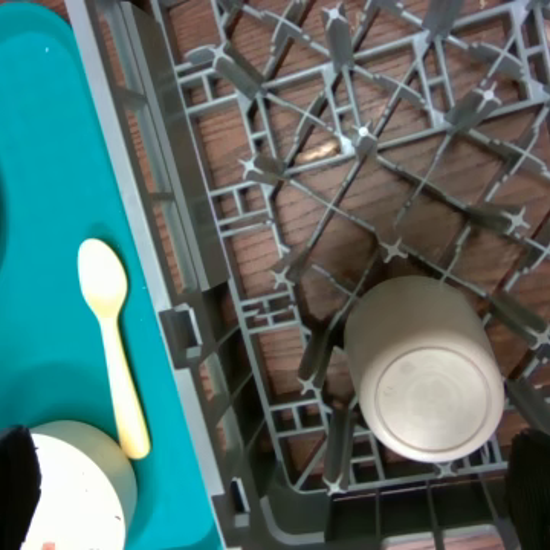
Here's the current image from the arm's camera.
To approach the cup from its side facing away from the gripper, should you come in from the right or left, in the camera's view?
Right.
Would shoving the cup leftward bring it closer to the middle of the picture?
Yes.
